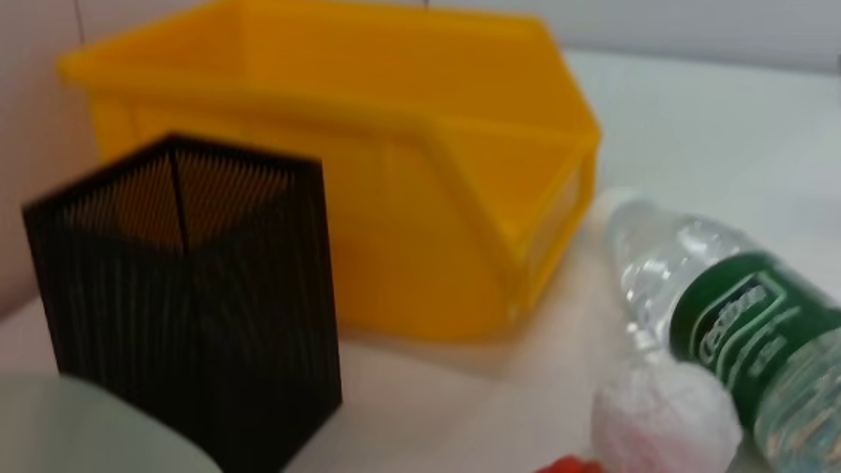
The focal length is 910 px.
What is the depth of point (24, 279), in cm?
44.2
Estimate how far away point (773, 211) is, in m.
0.519
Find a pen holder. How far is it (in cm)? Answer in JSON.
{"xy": [187, 309], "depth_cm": 27.7}
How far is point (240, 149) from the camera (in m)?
0.344
